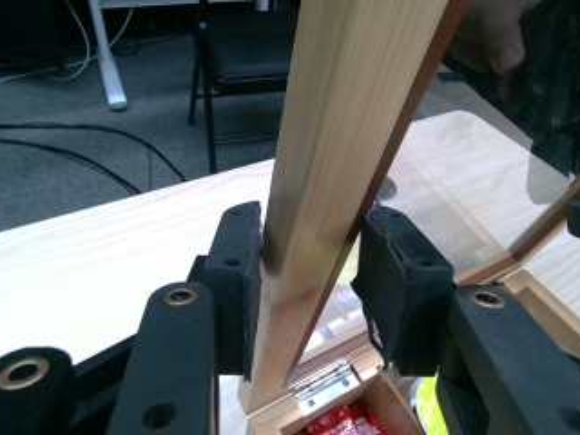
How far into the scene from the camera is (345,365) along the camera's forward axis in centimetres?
22.6

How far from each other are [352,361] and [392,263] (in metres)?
0.164

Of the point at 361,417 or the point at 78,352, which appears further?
the point at 78,352

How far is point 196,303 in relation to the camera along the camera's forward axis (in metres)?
0.068

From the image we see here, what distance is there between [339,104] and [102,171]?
138.4cm

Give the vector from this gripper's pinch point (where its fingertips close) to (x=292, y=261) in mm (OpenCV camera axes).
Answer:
(-6, 3, -17)

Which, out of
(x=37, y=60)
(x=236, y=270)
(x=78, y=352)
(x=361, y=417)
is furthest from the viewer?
(x=37, y=60)

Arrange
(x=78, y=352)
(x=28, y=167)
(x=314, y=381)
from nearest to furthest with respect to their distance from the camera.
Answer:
(x=314, y=381) < (x=78, y=352) < (x=28, y=167)

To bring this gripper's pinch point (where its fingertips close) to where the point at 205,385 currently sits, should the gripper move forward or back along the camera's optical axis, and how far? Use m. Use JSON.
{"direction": "back", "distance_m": 0.062}

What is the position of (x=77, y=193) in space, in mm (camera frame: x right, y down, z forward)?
(-671, -78, 1216)

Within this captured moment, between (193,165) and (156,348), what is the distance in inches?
53.92

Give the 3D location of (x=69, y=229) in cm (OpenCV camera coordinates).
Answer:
(-20.4, 1.1, 35.8)

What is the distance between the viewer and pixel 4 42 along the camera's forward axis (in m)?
1.423

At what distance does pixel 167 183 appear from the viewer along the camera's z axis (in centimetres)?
129.9

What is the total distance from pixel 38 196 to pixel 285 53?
2.827 feet

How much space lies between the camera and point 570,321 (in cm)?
26.9

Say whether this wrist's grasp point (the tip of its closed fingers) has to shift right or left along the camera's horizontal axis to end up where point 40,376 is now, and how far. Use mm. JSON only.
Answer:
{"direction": "left", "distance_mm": 42}

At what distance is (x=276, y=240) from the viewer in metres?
0.097

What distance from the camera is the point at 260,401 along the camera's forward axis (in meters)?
0.199

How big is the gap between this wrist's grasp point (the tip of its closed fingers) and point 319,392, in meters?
0.135

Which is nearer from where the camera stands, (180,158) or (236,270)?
(236,270)

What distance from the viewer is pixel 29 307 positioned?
11.86 inches

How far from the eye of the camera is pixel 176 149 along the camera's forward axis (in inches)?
55.95

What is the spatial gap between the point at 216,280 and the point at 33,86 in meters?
1.901

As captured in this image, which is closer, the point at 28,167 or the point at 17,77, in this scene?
the point at 28,167

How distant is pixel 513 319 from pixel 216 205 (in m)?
0.356

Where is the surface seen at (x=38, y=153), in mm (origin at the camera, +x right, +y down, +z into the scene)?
(-856, -220, 1310)
